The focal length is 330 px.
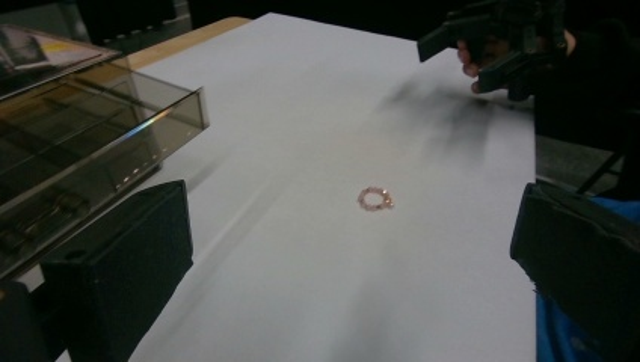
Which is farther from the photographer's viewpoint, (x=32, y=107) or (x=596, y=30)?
(x=596, y=30)

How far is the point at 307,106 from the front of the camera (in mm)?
395

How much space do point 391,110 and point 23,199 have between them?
0.347 meters

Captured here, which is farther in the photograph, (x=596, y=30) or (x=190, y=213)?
(x=596, y=30)

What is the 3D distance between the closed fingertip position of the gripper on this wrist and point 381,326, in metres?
0.124

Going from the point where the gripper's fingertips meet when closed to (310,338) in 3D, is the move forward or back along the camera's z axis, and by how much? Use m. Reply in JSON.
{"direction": "forward", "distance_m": 0.080}

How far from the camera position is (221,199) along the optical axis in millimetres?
272

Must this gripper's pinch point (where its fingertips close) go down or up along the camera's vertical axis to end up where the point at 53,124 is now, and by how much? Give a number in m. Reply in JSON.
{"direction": "up", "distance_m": 0.043}

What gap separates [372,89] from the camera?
43.3 centimetres

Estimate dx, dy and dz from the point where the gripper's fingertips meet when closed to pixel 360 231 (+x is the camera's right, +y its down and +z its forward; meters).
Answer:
(0.022, 0.032, 0.142)

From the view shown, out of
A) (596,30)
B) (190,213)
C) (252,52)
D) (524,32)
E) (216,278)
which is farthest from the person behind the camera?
(252,52)

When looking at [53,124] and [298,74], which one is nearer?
[53,124]

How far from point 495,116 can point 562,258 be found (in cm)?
37.5

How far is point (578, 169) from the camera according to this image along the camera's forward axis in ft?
4.108

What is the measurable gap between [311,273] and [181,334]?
0.087 metres

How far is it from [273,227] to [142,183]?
0.125 metres

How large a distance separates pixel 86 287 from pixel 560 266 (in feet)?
0.314

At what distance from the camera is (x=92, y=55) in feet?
0.742

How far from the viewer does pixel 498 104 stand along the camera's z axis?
0.422m

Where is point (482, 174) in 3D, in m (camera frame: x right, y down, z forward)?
(0.157, -0.007, 0.317)

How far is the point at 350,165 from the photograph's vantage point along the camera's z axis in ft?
1.038

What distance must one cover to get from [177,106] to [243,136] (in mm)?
146

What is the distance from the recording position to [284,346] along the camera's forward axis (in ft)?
0.621

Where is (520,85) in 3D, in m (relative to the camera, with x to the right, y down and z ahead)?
(0.233, -0.112, 0.379)

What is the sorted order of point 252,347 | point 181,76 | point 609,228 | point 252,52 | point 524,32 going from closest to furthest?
point 609,228 → point 252,347 → point 524,32 → point 181,76 → point 252,52

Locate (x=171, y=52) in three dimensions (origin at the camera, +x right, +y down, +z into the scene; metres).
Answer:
(-0.250, -0.217, 0.547)

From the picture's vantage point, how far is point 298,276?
0.732 ft
